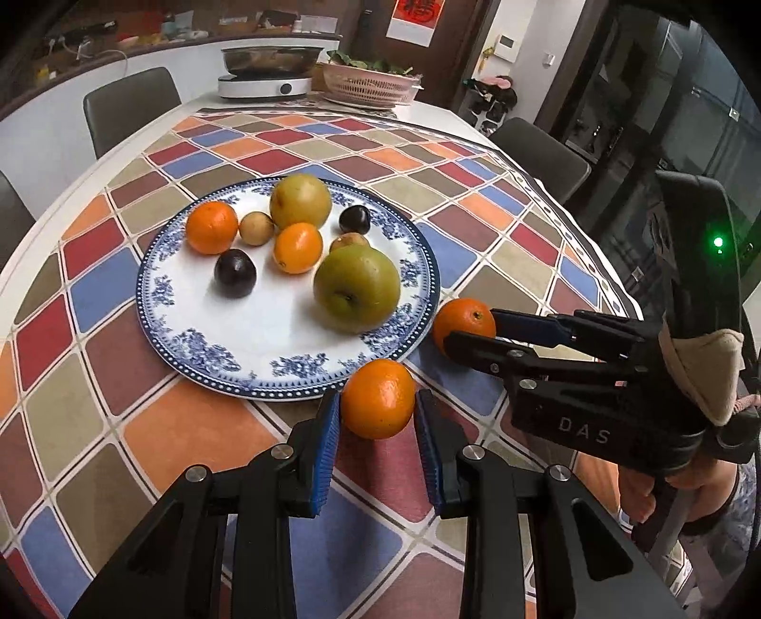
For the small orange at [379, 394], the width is three centimetres.
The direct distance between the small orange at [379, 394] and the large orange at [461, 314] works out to eight centimetres.
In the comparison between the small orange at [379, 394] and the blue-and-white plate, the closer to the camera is the small orange.
